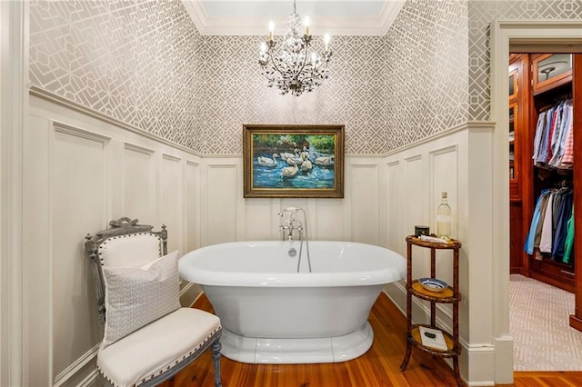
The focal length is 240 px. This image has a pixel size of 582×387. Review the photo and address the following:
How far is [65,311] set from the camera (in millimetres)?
1128

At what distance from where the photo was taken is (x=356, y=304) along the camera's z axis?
1.60 metres

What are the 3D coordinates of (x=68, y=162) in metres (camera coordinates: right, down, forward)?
(-1.07, -0.15, 1.15)

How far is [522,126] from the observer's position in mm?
3098

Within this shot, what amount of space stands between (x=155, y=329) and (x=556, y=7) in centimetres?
298

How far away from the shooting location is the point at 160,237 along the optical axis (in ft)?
5.24

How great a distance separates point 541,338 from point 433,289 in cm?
123

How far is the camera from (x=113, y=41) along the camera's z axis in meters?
1.40

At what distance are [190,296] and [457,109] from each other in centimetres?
276

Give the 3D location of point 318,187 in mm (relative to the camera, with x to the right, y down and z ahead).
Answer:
(310, -66, 2656)

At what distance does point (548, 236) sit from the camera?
2.73 metres

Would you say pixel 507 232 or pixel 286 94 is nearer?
pixel 507 232

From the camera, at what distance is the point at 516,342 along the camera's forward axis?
1.82 m

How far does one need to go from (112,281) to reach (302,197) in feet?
6.10

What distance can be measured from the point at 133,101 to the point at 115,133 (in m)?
0.32

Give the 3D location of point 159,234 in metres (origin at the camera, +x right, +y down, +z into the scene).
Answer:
(-0.88, 0.28, 1.59)

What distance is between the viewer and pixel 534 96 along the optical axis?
2986mm

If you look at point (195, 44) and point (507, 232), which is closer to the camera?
point (507, 232)

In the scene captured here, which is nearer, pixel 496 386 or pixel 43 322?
pixel 43 322

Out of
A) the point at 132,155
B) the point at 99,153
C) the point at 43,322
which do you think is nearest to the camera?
the point at 43,322

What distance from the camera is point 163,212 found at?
1.95 meters

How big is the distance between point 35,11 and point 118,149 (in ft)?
2.21

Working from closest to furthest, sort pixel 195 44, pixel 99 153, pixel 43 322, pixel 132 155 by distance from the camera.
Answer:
pixel 43 322 → pixel 99 153 → pixel 132 155 → pixel 195 44
